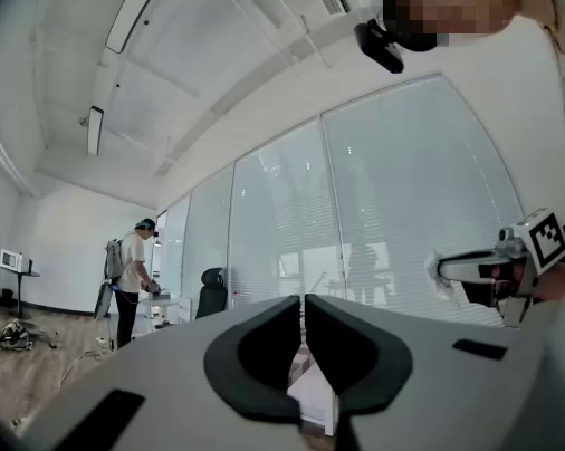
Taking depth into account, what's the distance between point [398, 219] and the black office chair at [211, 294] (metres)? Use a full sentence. The direct distance between point [398, 219] and the black office chair at [211, 294] works out to 1.6 meters.
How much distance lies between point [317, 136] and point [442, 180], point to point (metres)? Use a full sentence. A string stretched from point [317, 136] to point [442, 180] would measure 1.0 meters.
